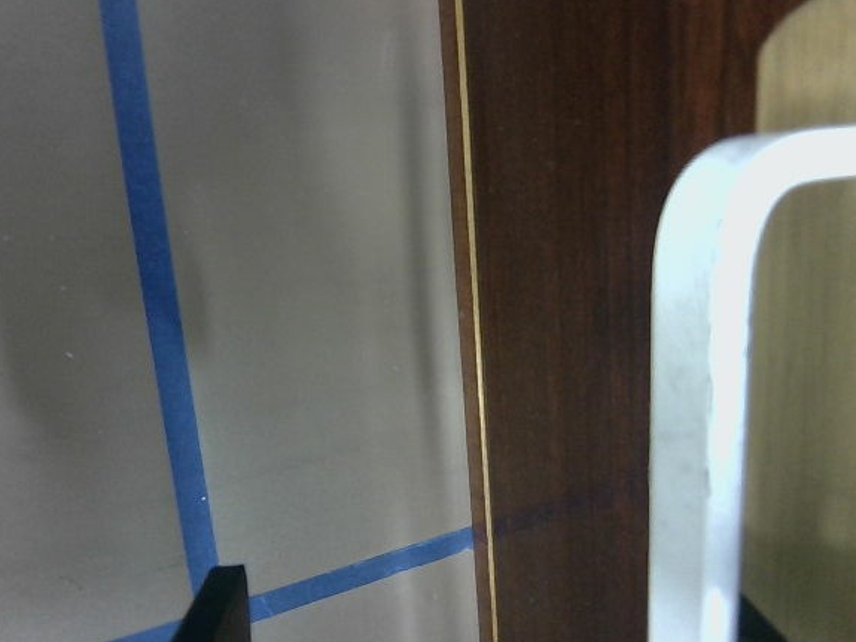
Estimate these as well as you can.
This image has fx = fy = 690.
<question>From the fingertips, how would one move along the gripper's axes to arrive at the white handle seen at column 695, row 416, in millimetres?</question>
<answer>40 right, 46 up, 34 back</answer>
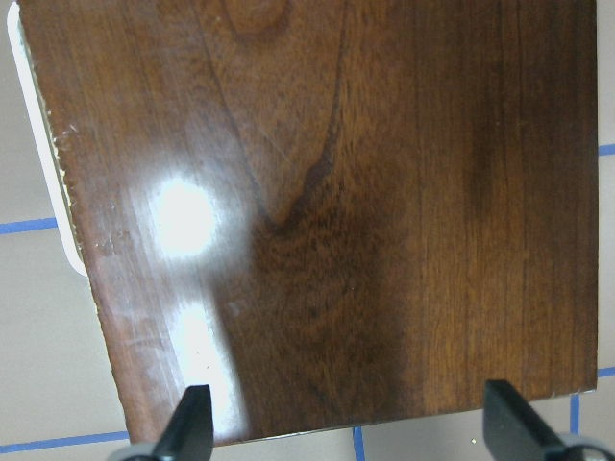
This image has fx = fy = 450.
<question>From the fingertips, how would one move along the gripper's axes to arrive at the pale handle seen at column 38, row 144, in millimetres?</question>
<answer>267 left, 110 up, 265 forward</answer>
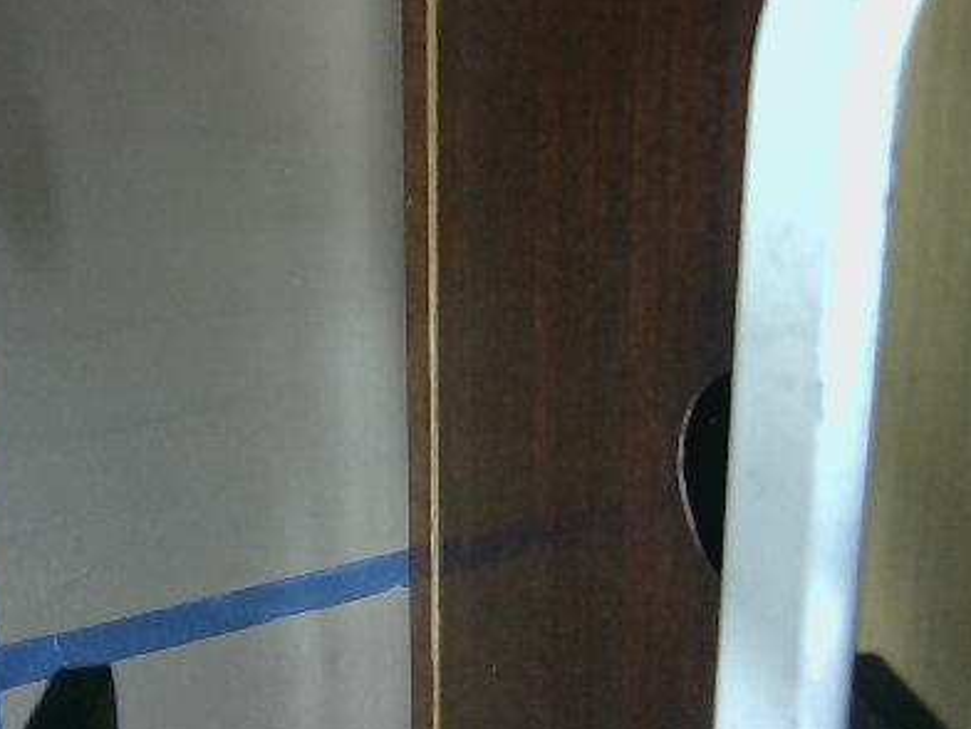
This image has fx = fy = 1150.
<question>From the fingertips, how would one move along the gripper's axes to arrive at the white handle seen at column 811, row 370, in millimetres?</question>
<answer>31 right, 53 up, 42 back</answer>
